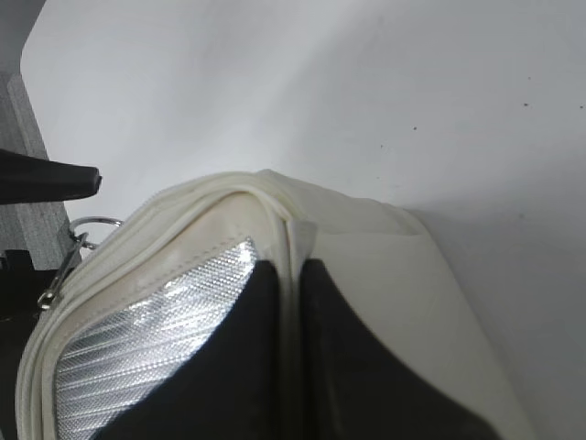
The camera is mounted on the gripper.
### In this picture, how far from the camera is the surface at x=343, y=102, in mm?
253 millimeters

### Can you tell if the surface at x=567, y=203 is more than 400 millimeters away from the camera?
no

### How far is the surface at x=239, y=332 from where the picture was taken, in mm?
83 millimeters

